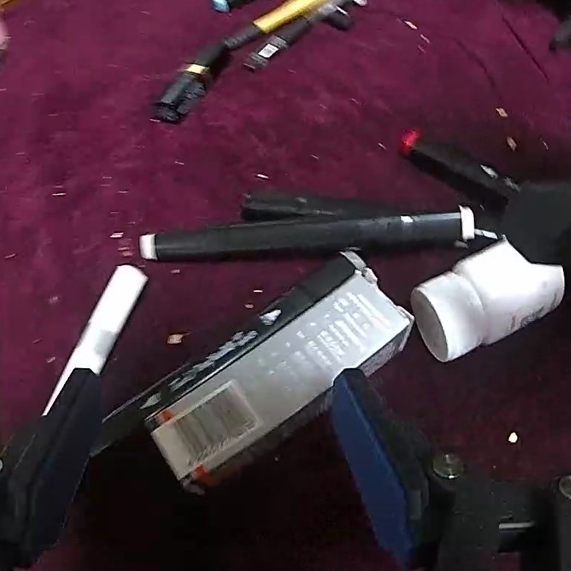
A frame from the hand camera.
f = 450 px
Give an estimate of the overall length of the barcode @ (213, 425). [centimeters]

My estimate is 2.5 cm.

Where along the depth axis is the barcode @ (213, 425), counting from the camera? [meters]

0.140 m from the camera.

